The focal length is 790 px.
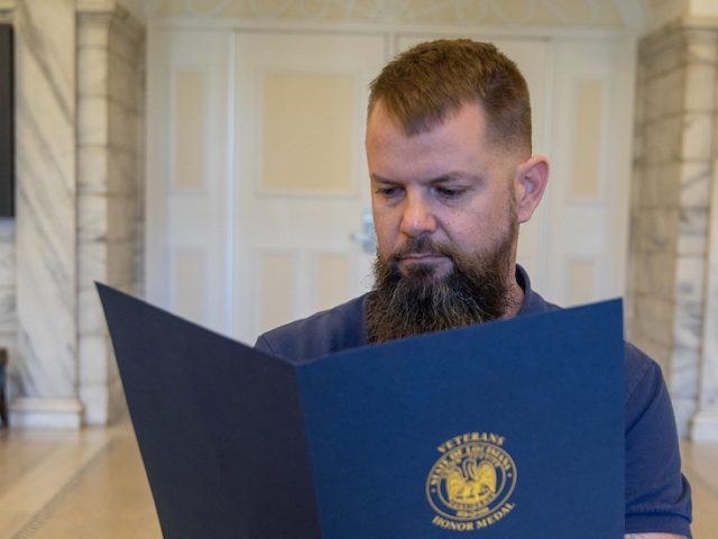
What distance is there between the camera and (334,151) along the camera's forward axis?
472 cm

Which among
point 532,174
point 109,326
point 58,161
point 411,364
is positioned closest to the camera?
point 411,364

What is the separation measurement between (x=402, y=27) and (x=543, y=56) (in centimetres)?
86

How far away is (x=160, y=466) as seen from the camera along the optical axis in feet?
2.77

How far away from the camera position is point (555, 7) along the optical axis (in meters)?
4.72

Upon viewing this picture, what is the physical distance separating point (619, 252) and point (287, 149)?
2104mm

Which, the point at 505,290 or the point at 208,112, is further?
the point at 208,112

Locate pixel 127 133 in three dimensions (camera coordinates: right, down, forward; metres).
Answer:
(-1.32, -0.77, 4.50)

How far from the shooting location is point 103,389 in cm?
421

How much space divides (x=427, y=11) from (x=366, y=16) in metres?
0.37

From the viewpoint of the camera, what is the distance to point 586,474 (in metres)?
0.72

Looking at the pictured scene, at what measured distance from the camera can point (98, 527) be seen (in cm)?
289

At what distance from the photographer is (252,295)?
4809 mm

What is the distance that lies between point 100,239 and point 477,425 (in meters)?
3.79

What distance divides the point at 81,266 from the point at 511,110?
138 inches

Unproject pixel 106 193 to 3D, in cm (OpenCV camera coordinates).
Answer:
(-132, -40, 414)

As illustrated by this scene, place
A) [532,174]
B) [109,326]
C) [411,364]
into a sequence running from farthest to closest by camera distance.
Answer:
1. [532,174]
2. [109,326]
3. [411,364]

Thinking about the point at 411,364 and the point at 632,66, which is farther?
the point at 632,66

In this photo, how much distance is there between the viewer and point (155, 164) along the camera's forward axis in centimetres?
473

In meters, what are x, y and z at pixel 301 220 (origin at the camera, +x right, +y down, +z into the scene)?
(-0.35, -0.29, 4.77)

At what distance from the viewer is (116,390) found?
14.5ft

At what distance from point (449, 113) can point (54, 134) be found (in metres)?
3.52

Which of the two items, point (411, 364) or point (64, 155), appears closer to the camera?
point (411, 364)
